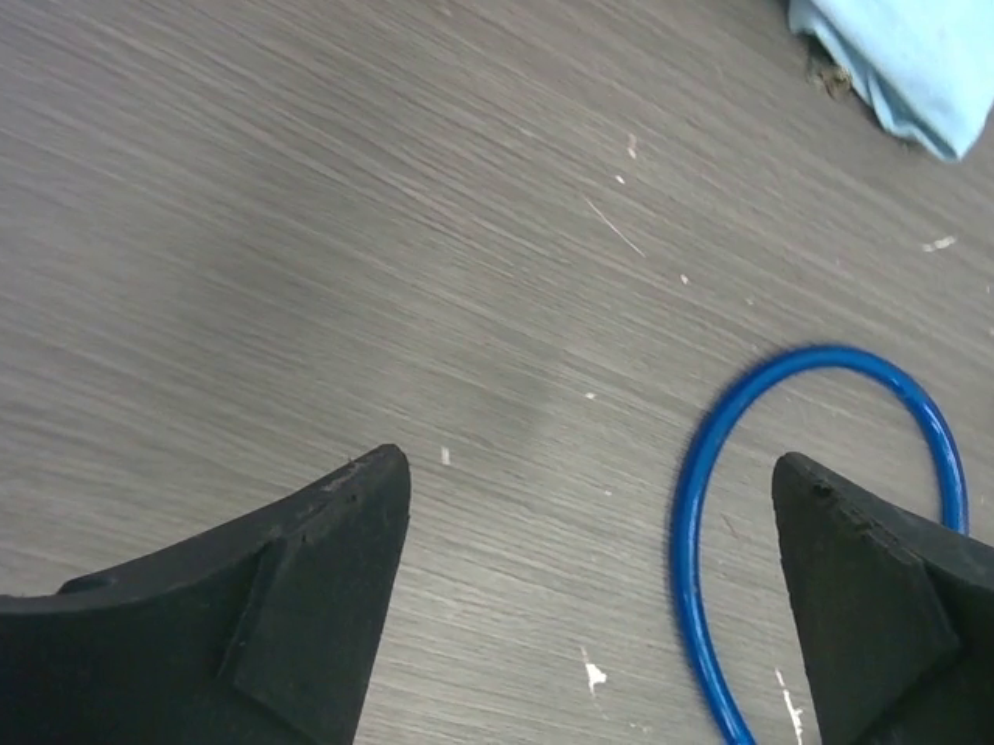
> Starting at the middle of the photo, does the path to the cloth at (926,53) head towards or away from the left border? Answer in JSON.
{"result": "away from"}
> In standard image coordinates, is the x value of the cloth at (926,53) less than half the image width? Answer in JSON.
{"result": "no"}
